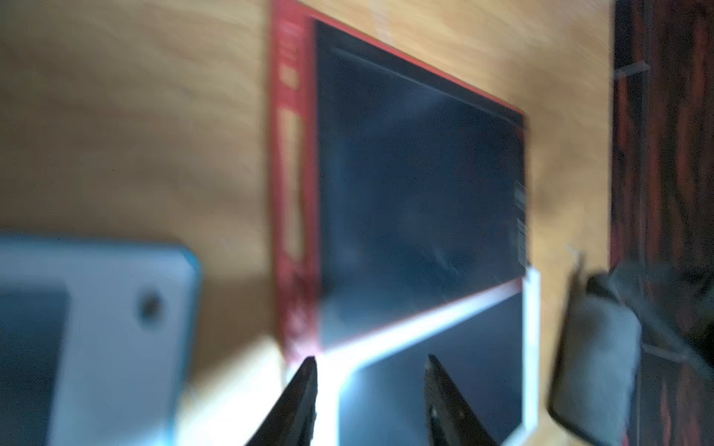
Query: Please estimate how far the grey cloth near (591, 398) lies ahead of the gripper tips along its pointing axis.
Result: Approximately 10.1 cm
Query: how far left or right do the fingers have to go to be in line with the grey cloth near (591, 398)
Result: Right by 24.9 cm
